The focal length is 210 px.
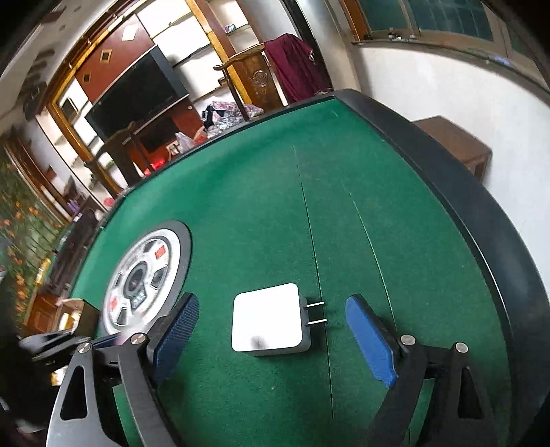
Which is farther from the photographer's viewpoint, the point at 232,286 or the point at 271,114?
the point at 271,114

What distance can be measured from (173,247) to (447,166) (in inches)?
15.43

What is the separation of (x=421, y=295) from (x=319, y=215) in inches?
5.21

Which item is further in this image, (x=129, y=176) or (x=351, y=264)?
(x=129, y=176)

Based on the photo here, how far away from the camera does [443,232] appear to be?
0.146 meters

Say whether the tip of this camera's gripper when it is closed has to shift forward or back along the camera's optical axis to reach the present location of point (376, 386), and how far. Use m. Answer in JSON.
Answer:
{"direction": "back", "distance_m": 0.026}

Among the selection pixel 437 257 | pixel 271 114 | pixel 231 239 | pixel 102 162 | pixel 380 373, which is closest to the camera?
pixel 380 373

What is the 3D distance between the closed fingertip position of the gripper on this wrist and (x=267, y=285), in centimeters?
6.5

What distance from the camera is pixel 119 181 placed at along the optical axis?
232.0 centimetres

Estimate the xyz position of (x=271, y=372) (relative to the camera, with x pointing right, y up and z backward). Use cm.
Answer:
(0.0, -10.5, -14.0)

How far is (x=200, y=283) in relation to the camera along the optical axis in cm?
22.9

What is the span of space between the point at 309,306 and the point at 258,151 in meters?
0.317

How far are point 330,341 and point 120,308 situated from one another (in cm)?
31.7

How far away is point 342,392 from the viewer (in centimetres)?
11.1

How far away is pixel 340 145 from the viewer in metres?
0.291

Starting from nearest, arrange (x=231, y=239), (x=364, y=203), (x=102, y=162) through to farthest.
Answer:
(x=364, y=203)
(x=231, y=239)
(x=102, y=162)

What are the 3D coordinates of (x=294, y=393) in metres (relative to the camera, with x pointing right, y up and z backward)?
(0.017, -0.114, -0.123)

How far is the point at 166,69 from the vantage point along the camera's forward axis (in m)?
1.317

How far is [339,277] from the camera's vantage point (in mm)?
170

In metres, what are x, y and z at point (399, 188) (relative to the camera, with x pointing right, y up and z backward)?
(0.141, 0.054, -0.198)

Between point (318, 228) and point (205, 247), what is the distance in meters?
0.147

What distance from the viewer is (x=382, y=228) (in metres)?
0.180

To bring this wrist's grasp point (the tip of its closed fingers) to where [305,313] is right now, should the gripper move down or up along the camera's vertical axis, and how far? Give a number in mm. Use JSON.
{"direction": "down", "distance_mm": 21}

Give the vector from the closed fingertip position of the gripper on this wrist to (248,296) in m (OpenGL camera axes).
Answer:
(-0.019, -0.010, -0.031)

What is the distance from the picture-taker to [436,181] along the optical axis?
173 millimetres

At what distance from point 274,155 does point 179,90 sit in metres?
1.933
